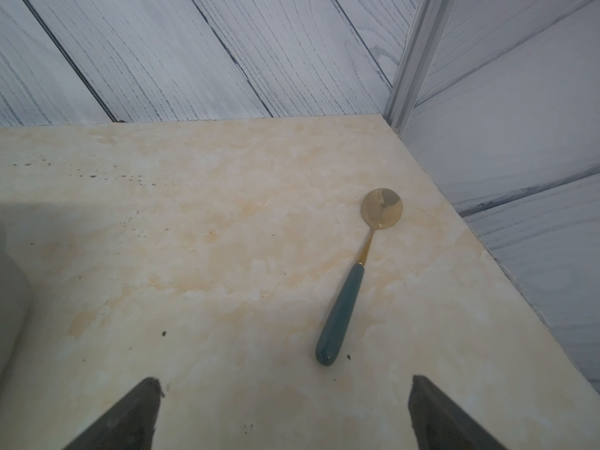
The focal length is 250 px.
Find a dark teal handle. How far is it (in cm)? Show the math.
Position in the image: (340, 316)
Edge pixels: (322, 364), (357, 262)
Apparent size = √((357 − 322)² + (364 − 262)²) = 108 px
True size ≈ 8.5 cm
Depth = focal length × true size / apparent size = 250 × 8.5 / 108 = 19.7 cm
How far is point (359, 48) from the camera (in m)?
0.36
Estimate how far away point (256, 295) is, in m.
0.21
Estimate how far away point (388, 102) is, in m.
0.41
